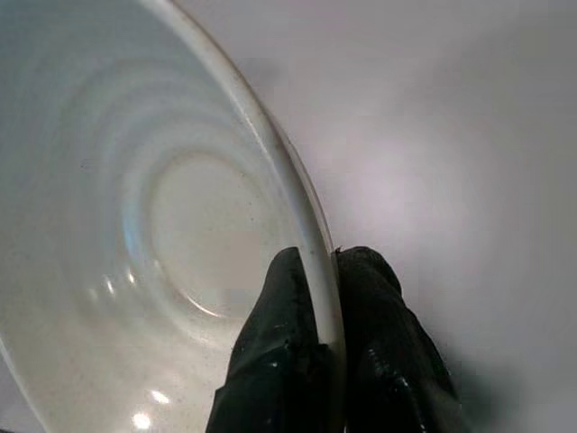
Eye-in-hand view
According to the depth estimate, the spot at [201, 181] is 5.1in from the camera.
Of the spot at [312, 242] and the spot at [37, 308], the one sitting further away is the spot at [37, 308].
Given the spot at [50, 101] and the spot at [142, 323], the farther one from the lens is the spot at [142, 323].
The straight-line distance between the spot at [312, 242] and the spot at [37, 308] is 5.8in.
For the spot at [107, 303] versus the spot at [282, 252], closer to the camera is the spot at [282, 252].
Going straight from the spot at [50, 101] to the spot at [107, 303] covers 3.4in.
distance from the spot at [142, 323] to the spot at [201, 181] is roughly 2.9in
